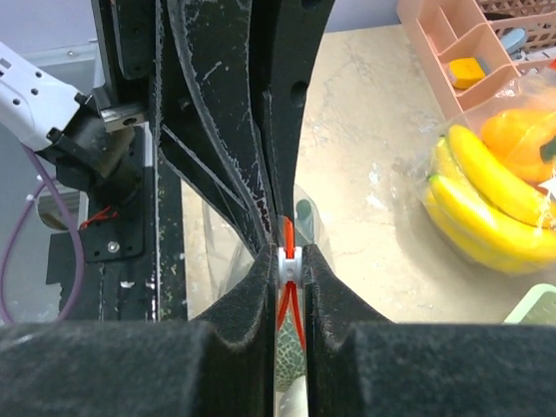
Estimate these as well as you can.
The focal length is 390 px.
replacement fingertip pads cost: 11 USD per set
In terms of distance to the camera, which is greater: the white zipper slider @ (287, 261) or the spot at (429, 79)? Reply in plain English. Given the white zipper slider @ (287, 261) and the spot at (429, 79), the farther one from the lens is the spot at (429, 79).
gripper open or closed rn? It looks closed, with the fingertips pinched together around a small piece.
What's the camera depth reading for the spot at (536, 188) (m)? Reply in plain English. Looking through the camera, the spot at (536, 188) is about 0.376 metres away.
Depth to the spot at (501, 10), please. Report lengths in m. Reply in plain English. Measured from the camera, the spot at (501, 10) is 0.599 metres away.
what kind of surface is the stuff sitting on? It's on a light beige tabletop with some marks on it.
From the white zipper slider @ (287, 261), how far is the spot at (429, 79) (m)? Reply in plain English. Between the white zipper slider @ (287, 261) and the spot at (429, 79), the distance is 0.561 metres.
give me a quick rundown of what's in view A dark gripper is in the foreground with a small white piece and red strips at its fingertips, in front of some clear plastic. To the right there's a clear bag with bananas and something orange in it, plus a pinkish divided organizer behind. Black and white robot hardware with a purple cable is on the left.
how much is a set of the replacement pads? A set costs 11 USD.
